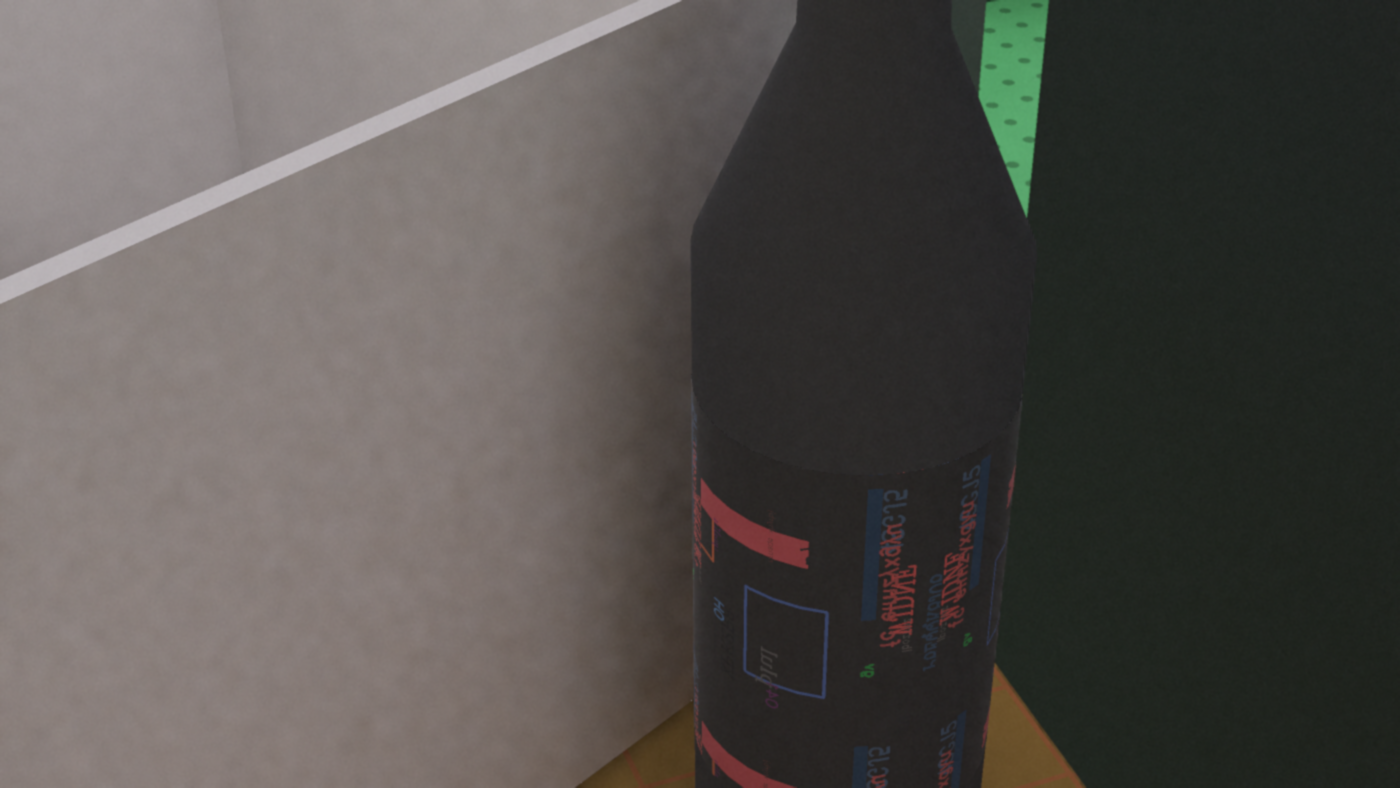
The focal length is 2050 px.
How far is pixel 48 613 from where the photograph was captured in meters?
0.403

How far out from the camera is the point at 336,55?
2.133ft

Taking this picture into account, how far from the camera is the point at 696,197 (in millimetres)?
503

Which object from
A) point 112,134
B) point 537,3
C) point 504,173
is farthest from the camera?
point 112,134

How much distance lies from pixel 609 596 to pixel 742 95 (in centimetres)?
13.8

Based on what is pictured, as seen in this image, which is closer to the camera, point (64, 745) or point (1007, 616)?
point (64, 745)

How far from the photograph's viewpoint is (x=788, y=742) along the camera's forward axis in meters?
0.491

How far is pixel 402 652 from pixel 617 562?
73 millimetres

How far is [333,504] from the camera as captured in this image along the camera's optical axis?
0.451 metres

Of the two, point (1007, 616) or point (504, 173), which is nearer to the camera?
point (504, 173)

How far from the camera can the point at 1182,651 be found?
107.1cm

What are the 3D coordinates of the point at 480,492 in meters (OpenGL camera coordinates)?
(-0.052, -0.023, -0.487)

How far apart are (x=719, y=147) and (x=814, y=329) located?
95 millimetres

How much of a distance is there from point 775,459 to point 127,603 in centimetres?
13.9

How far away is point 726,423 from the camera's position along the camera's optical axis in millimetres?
452

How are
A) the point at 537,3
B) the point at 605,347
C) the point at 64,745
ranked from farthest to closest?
the point at 537,3, the point at 605,347, the point at 64,745

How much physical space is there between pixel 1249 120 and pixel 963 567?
0.508m

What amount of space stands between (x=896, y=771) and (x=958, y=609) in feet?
0.158

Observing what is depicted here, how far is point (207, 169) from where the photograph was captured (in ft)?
2.336

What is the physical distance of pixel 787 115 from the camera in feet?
1.377

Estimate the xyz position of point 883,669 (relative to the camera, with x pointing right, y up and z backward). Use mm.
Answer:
(42, -64, -474)

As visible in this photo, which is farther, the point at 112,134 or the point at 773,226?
the point at 112,134

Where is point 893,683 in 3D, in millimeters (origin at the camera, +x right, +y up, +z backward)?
(45, -67, -477)
